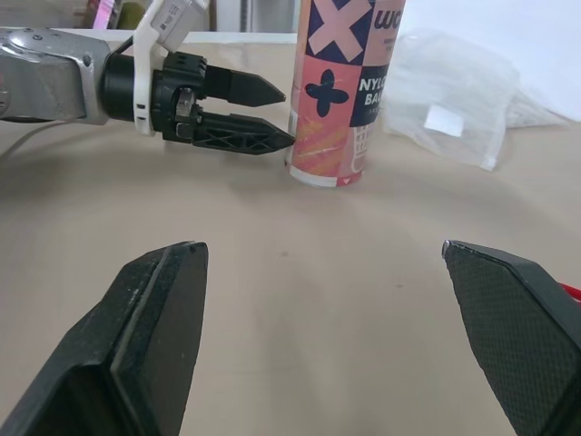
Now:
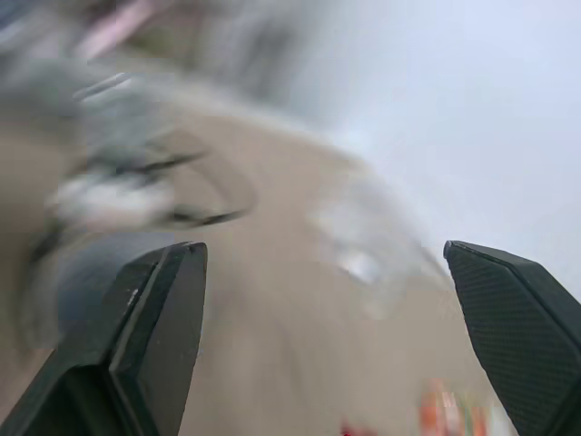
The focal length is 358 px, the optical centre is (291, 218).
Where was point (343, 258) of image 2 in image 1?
[431, 124]
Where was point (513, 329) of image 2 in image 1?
on the gripper
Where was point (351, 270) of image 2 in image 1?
[446, 134]
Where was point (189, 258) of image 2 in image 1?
on the gripper
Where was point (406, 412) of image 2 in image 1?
out of view
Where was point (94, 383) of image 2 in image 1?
on the gripper
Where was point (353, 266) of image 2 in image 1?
[447, 131]
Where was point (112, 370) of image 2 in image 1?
on the gripper
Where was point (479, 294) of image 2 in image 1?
on the gripper
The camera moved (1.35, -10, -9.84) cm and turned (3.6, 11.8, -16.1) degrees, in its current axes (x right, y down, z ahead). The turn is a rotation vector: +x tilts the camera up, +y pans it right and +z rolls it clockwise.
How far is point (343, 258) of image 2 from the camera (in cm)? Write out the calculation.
Same point in image 1: (431, 124)
Lens distortion: small
With the camera's turn undone = (431, 124) rotated by (-3.6, -11.8, 16.1) degrees = (367, 182)
Parallax in y = 182 - 258 = -76 px
Pixels from centre = 182 - 218 = -36 px
Depth = (focal length × move down - pixels from centre × move ahead) / parallax = (358 × (-10) - (-36) × (-9.84)) / (-76) = (-3580 - 354.24) / (-76) = -3934.24 / (-76) = 51.8 cm
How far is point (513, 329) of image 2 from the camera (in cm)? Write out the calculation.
Same point in image 1: it moves with the camera, so can't triangulate
Depth ≈ 7.3 cm
